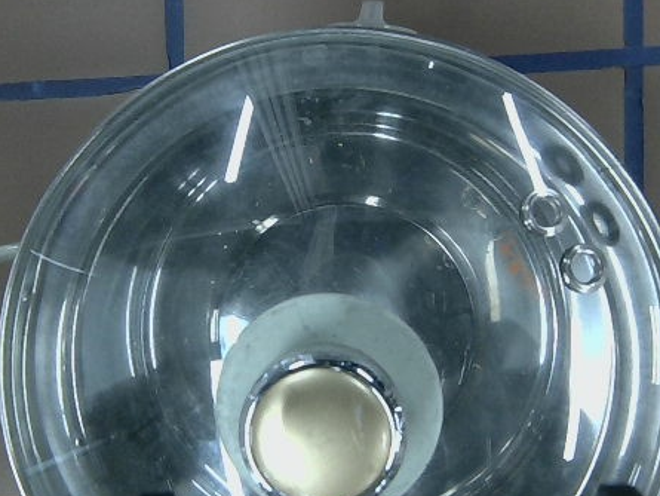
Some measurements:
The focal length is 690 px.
Point (347, 339) — depth? Give it in inches. Leave out the unit. -> 7
Is point (106, 36) or point (31, 236) the nearer one? -> point (31, 236)
Which is farther from the spot the photo was taken from, point (36, 269) or point (570, 30)? -> point (570, 30)
Find the distance between point (248, 134) and the camera. Give it in inches. Leave out the unit. -> 10
